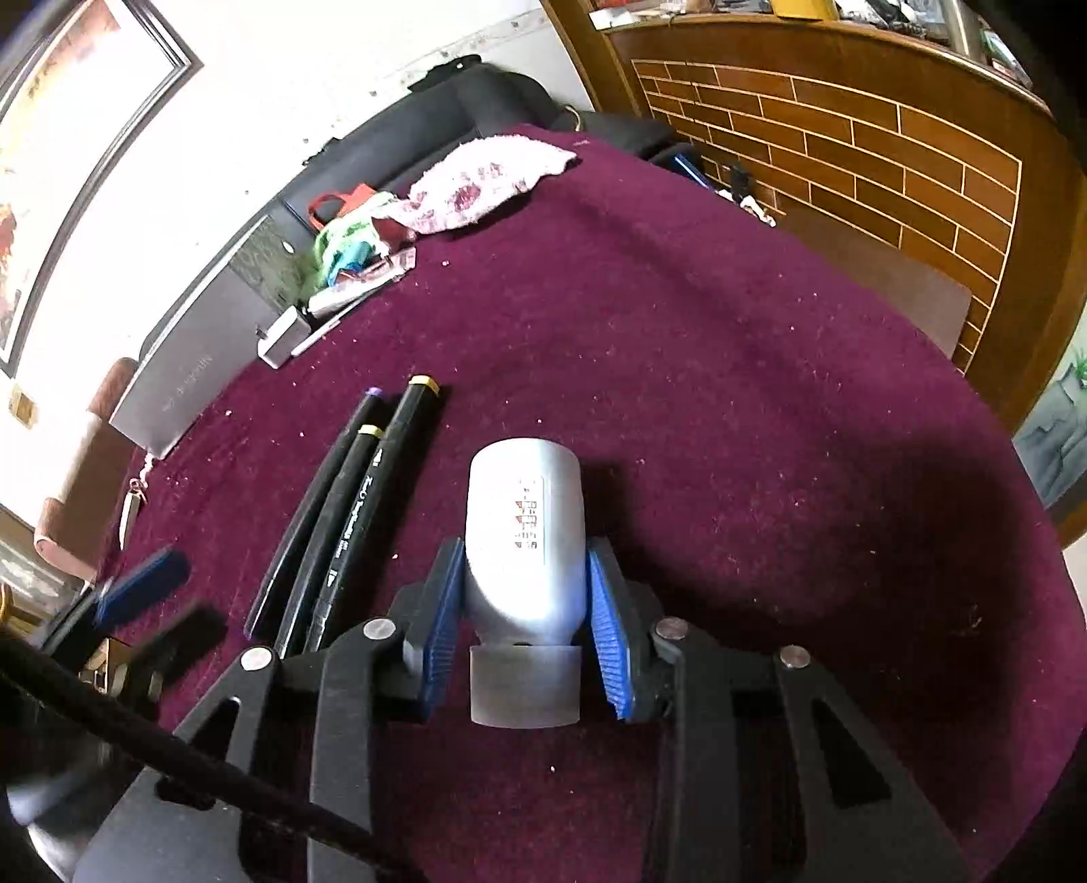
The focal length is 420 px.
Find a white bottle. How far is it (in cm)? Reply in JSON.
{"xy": [526, 596], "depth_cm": 9.7}
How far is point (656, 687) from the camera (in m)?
0.064
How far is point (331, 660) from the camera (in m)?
0.067
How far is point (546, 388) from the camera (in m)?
0.170
